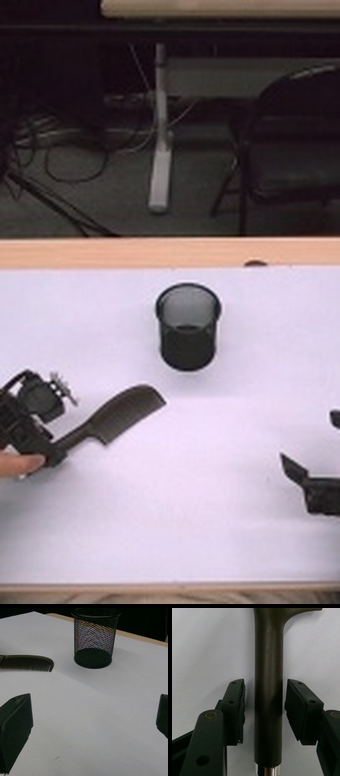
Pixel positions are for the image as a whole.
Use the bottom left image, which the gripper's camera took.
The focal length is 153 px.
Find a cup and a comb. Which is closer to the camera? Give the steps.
Cup: pixel (94, 637), depth ≈ 26.6 cm
Comb: pixel (26, 661), depth ≈ 31.4 cm
Compare the depths: 26.6 < 31.4
Answer: cup
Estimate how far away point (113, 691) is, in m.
0.256
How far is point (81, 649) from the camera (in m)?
0.290
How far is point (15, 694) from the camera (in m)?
0.246
